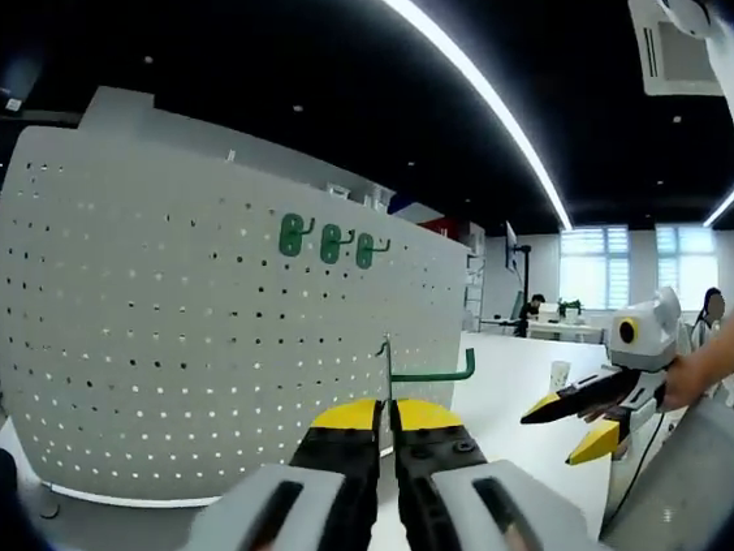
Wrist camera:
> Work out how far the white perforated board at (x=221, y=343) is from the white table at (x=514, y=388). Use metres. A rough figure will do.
Looks like 0.79 m.
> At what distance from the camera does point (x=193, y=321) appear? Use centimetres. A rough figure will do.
I'd estimate 21 cm.
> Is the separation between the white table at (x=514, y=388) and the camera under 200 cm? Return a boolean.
True
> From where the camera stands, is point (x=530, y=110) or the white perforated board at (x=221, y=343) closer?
That would be the white perforated board at (x=221, y=343).
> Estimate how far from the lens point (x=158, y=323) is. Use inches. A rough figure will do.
7 in.
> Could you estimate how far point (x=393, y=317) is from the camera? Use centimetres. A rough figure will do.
Maybe 38 cm.
